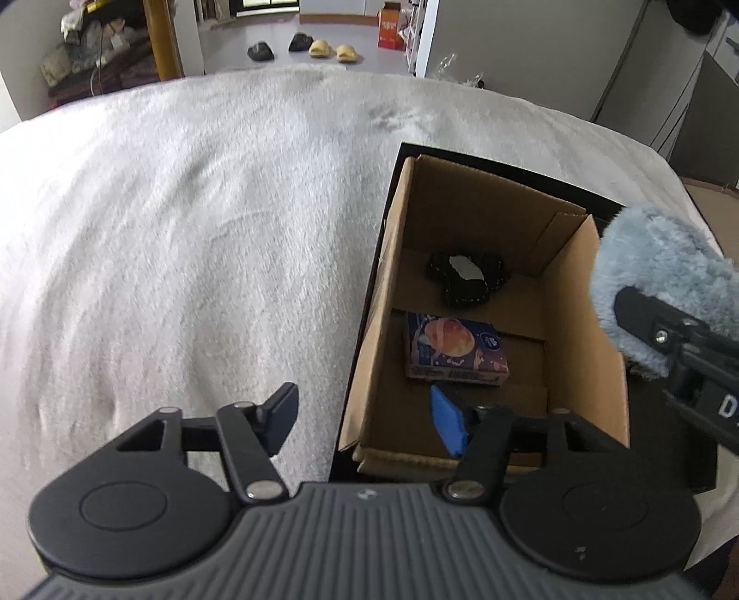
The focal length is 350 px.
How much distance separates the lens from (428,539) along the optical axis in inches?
1.85

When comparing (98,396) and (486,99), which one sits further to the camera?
(486,99)

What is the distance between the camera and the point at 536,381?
23.0 cm

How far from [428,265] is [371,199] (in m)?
0.106

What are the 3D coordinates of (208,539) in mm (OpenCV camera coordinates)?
(-26, 39, 43)

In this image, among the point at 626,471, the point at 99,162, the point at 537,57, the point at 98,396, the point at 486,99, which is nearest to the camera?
the point at 626,471

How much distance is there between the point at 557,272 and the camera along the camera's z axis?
24.5 centimetres

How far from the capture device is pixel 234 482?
6.1 cm

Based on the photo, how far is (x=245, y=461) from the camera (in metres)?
0.069

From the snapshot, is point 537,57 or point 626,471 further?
point 537,57

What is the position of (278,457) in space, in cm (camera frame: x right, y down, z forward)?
(-5.7, 9.8, 20.4)

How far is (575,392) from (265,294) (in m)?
0.237

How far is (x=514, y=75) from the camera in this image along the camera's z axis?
3.625ft

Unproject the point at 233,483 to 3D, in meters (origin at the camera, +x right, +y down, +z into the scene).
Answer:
(-0.028, 0.037, 0.061)

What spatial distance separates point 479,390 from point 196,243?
0.875ft

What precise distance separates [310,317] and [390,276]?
10.8 cm

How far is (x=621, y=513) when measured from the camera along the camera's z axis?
0.140 ft

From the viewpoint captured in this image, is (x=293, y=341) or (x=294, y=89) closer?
(x=293, y=341)

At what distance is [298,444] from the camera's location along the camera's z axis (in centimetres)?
20.8

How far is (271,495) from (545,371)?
233 mm

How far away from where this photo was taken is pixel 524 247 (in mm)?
252

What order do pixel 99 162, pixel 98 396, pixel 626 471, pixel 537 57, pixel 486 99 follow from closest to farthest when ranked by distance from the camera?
pixel 626 471 < pixel 98 396 < pixel 99 162 < pixel 486 99 < pixel 537 57

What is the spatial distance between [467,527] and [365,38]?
88.65 inches
